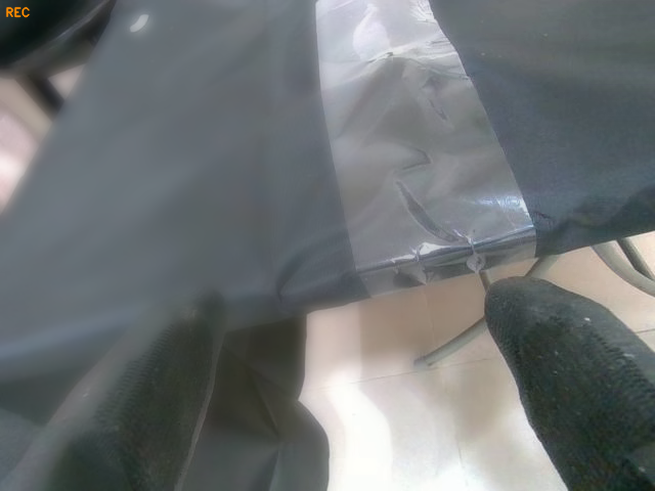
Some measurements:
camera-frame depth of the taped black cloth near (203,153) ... 26 cm
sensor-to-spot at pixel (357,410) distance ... 78 cm
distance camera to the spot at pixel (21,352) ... 23 cm
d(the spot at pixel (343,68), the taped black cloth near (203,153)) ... 10 cm
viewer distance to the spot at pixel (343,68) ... 25 cm
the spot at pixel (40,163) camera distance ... 35 cm
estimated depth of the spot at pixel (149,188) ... 27 cm
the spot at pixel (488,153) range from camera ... 18 cm
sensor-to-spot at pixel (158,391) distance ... 7 cm
